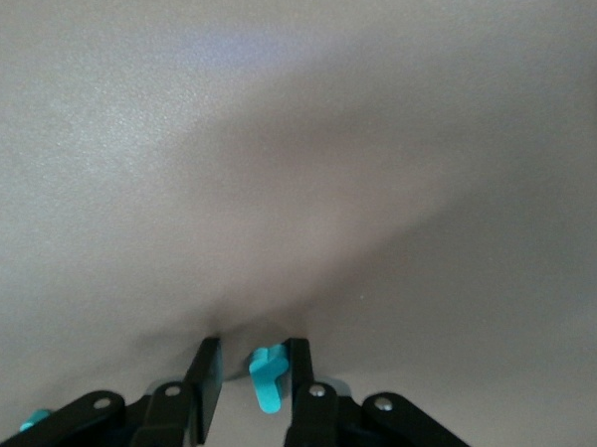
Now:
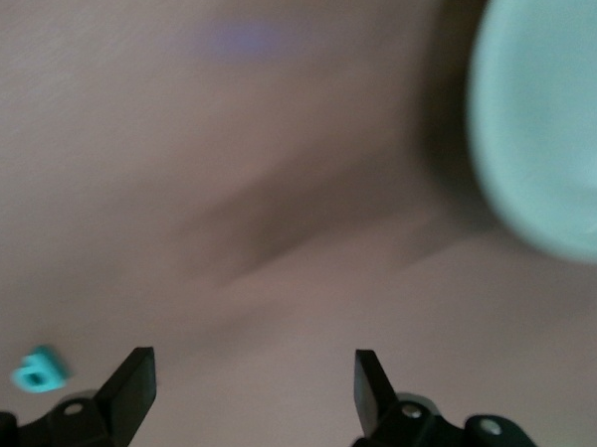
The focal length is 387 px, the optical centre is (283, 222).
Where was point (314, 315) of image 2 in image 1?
[439, 390]
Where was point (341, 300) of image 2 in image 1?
[481, 368]
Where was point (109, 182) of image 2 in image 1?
[181, 164]
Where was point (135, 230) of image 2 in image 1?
[204, 239]
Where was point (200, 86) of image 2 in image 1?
[325, 36]
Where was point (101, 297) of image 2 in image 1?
[138, 339]
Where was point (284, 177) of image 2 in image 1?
[421, 172]
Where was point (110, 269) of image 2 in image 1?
[159, 296]
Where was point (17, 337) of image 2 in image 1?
[7, 394]
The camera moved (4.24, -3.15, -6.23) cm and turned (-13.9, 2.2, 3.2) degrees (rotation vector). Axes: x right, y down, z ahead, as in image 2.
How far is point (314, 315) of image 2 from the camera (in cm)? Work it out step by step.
In image 1: (439, 390)
Lens distortion: small
Without the rotation = (439, 390) rotated by (13.9, -2.2, -3.2) degrees = (418, 278)
Disparity in x = 418 - 314 = 104 px
Pixels from centre = 418 - 283 = 135 px
Depth = (focal length · move right - pixels from centre · move ahead) / disparity = (387 · 4.24 - 135 · (-6.23)) / 104 = (1640.88 - (-841.05)) / 104 = 2481.93 / 104 = 23.9 cm
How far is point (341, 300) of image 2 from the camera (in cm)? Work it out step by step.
In image 1: (481, 368)
Lens distortion: small
Without the rotation = (481, 368) rotated by (13.9, -2.2, -3.2) degrees = (457, 257)
Disparity in x = 457 - 341 = 116 px
Pixels from centre = 457 - 283 = 174 px
Depth = (focal length · move right - pixels from centre · move ahead) / disparity = (387 · 4.24 - 174 · (-6.23)) / 116 = (1640.88 - (-1084.02)) / 116 = 2724.9 / 116 = 23.5 cm
